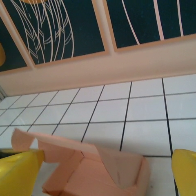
<question>To center the gripper on the paper box located at (x=92, y=167), go left or right?</question>
<answer>Left.</answer>
<question>How big a vertical shift, in the gripper's own frame, aims the gripper at the paper box located at (x=92, y=167)?</question>
<answer>193 mm down.</answer>
<question>How far does the arm still need to advance before the fingertips are even with the paper box located at (x=92, y=167)?</question>
<answer>159 mm.</answer>
